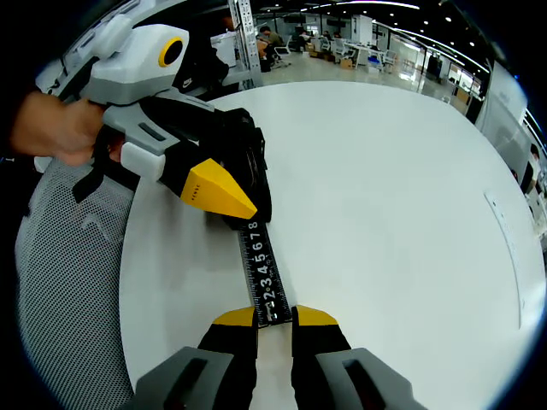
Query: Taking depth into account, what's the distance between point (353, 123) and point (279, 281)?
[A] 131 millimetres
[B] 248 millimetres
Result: B
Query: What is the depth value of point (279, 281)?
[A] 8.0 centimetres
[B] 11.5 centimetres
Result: B
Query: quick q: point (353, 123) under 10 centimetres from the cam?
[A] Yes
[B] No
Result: B
